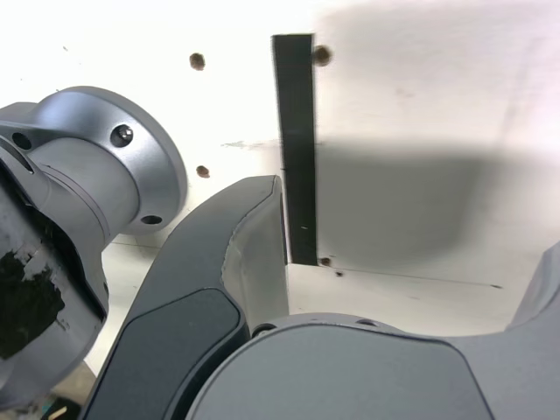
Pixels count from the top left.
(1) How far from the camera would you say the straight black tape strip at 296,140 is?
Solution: 0.190 meters
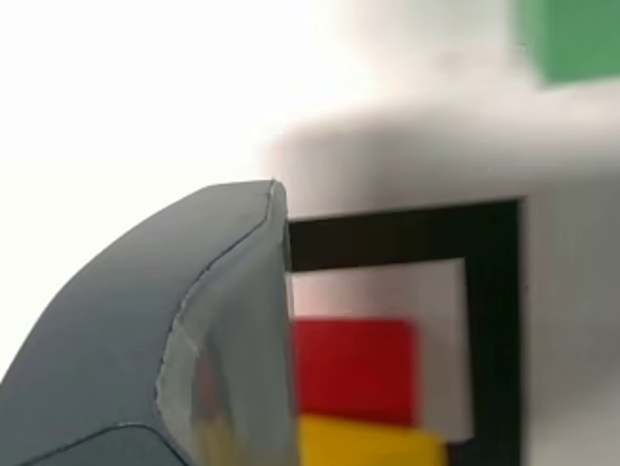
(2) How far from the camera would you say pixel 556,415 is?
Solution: 0.237 meters
